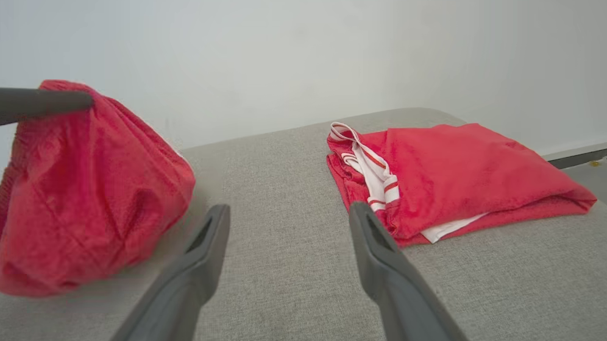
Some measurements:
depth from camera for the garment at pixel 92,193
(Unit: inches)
7.6
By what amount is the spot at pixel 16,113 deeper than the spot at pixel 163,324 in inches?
3.9
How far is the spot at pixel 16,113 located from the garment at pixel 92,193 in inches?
2.3
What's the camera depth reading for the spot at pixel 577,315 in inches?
6.8
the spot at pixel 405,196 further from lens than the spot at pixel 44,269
Yes
